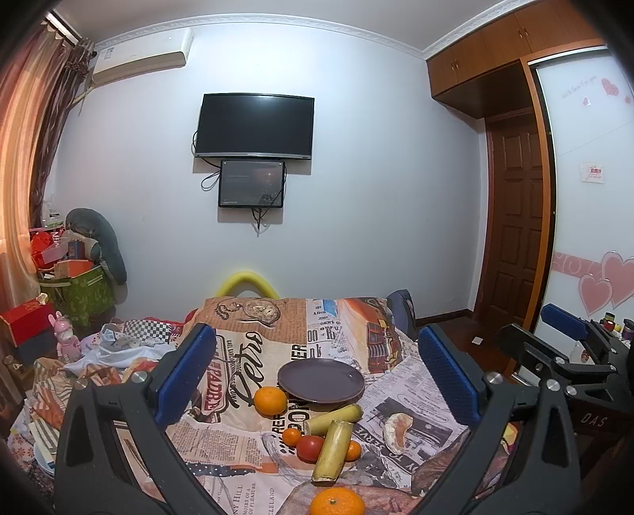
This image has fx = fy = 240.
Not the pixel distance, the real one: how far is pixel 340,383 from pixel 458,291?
about 205 centimeters
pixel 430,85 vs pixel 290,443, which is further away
pixel 430,85
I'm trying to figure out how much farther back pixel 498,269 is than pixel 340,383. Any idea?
about 129 centimeters
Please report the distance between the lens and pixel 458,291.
about 206 centimeters
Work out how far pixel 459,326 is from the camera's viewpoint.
about 195 centimeters
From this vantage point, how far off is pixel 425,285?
about 192 centimeters
